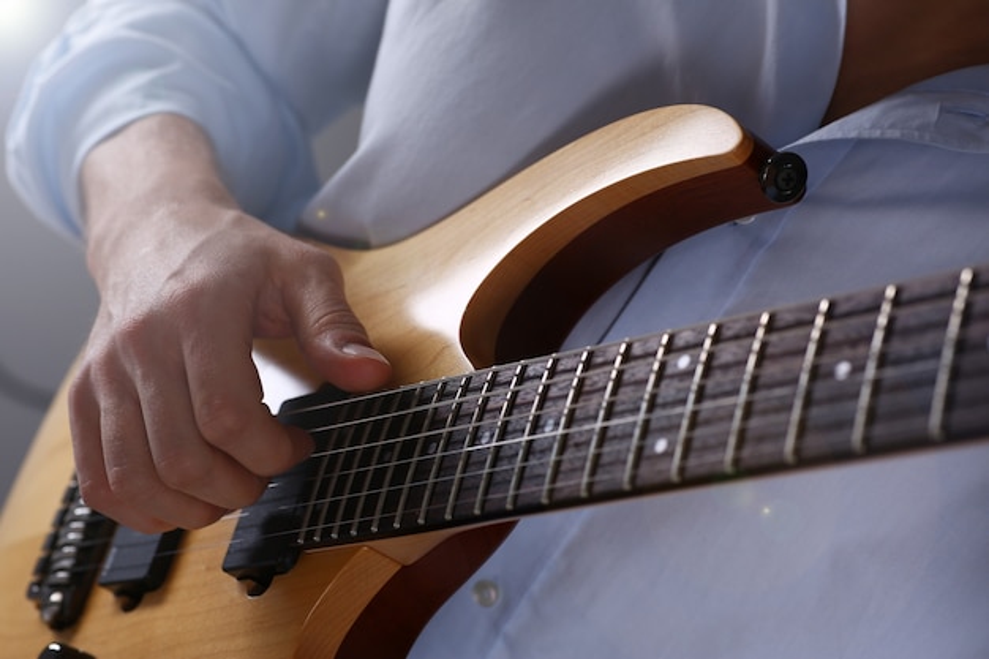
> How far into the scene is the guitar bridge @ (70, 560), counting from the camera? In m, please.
0.860
